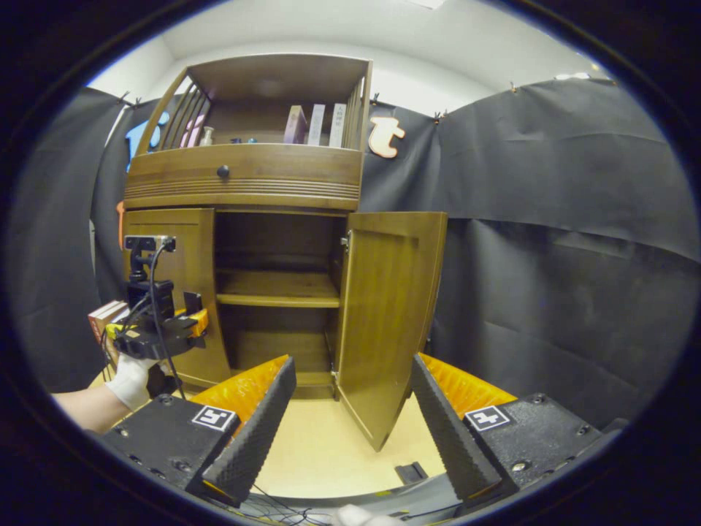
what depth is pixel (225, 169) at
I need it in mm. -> Depth: 376 millimeters.
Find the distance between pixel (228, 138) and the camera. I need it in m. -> About 0.665 meters.
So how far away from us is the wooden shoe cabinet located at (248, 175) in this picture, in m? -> Close to 0.402 meters.
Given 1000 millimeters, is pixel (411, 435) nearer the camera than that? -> yes
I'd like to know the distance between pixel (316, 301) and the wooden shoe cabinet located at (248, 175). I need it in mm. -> The distance is about 344 millimeters.
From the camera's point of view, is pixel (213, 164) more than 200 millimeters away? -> yes
